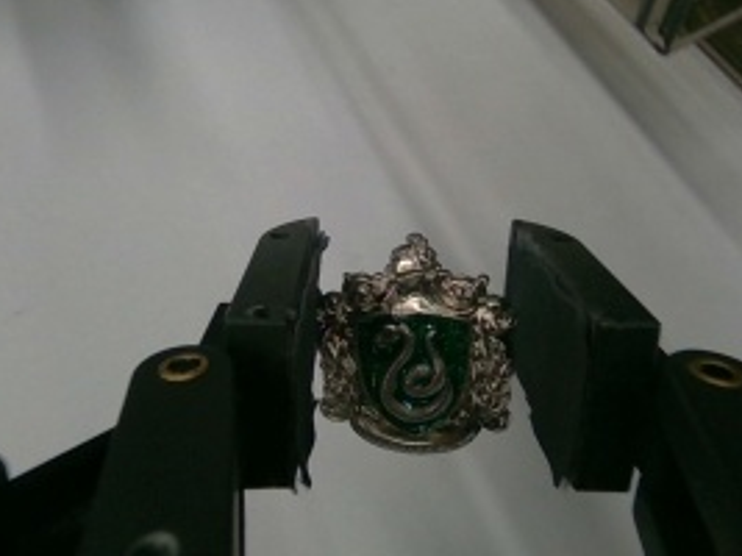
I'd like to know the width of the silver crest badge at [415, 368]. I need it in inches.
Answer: Around 1.0 inches across.
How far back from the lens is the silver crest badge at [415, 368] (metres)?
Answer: Its depth is about 0.084 metres.
